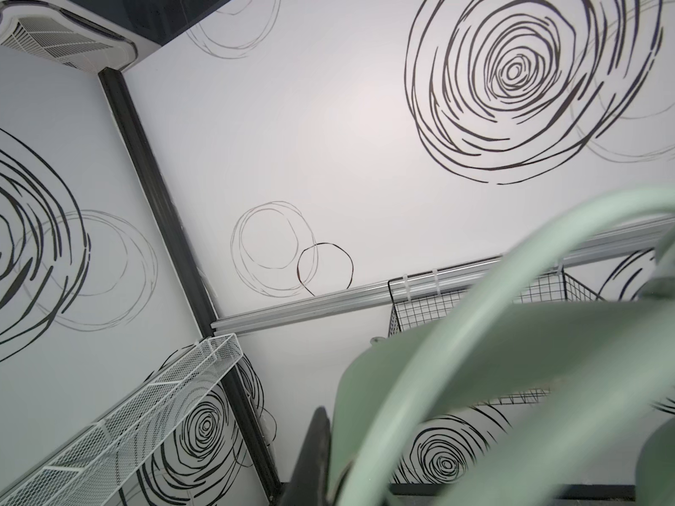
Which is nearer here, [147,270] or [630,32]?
[630,32]

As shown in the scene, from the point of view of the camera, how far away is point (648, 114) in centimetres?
38.8

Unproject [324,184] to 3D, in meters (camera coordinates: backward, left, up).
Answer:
(-0.526, 0.024, 0.119)

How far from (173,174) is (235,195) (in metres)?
0.151

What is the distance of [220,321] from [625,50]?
0.785 metres

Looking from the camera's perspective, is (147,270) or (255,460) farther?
(255,460)

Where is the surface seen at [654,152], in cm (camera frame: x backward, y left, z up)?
(-39.6, -43.8, 13.0)

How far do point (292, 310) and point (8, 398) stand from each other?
39.7cm

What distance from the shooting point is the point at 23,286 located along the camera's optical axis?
384 mm

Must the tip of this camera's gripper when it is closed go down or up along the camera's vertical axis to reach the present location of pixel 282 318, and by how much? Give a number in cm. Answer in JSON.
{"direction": "down", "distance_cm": 7.4}

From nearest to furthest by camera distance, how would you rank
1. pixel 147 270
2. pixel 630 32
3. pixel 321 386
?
pixel 630 32 < pixel 147 270 < pixel 321 386

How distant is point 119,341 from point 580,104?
797mm

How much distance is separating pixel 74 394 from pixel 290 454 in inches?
19.76

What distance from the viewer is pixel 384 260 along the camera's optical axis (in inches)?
20.95

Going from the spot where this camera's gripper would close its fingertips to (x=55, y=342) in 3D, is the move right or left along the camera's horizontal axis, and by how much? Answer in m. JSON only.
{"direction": "left", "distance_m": 0.404}

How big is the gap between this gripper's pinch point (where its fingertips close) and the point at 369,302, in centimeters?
43.5

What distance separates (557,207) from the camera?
1.444 ft

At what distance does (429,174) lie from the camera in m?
0.476

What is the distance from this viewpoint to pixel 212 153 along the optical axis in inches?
22.35

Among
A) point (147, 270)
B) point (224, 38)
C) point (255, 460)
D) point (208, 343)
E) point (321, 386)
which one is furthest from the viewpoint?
point (255, 460)

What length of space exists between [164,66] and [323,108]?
32.9cm

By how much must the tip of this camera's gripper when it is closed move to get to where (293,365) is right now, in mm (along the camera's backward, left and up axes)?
(-562, 102, -194)

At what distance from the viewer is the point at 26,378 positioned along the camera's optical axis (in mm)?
365

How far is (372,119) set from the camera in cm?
47.7

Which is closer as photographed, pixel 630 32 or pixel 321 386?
pixel 630 32

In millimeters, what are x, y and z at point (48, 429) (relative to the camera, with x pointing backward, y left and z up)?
(-371, 389, -222)

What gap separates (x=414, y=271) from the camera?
522 mm
